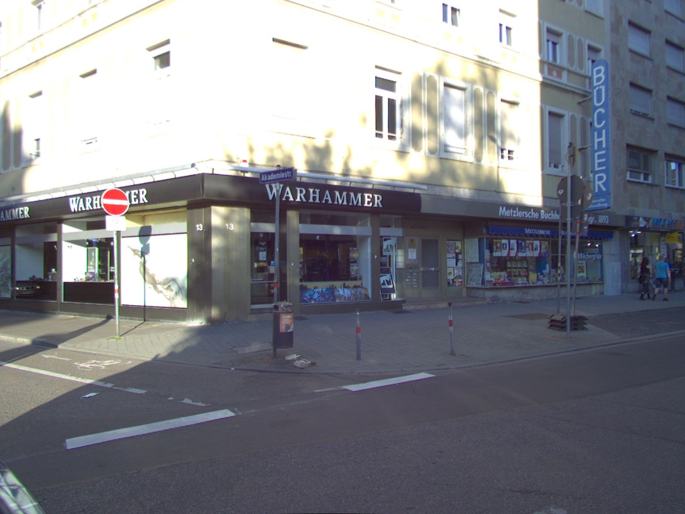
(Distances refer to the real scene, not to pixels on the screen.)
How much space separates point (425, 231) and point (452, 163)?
2.41 m

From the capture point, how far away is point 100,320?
12712 millimetres

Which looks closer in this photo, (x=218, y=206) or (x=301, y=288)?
(x=218, y=206)

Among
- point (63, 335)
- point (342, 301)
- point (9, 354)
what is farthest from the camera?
point (342, 301)

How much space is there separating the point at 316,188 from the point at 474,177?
6.62 m

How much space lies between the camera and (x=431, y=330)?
32.6 feet

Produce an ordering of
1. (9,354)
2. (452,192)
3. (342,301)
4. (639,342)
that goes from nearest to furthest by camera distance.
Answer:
1. (9,354)
2. (639,342)
3. (342,301)
4. (452,192)

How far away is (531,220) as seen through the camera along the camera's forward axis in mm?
15976

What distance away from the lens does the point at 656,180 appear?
2181 cm

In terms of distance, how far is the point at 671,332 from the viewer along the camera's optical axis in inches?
413

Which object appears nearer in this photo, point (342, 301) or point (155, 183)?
point (155, 183)

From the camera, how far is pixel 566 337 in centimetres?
932

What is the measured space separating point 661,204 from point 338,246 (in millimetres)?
16806

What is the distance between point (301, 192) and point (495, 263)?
9477 millimetres

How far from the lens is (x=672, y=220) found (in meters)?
21.0

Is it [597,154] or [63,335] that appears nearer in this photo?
[63,335]

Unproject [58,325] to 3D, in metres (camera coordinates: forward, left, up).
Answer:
(11.98, 8.08, -1.89)

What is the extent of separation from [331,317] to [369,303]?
1.54 m

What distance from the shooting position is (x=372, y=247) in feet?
42.4

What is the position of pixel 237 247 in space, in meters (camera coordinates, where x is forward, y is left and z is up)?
(10.90, 2.69, 0.23)

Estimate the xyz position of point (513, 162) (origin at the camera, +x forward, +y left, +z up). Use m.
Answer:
(16.64, -6.60, 3.55)

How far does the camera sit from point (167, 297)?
37.3ft

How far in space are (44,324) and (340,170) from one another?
31.4 feet
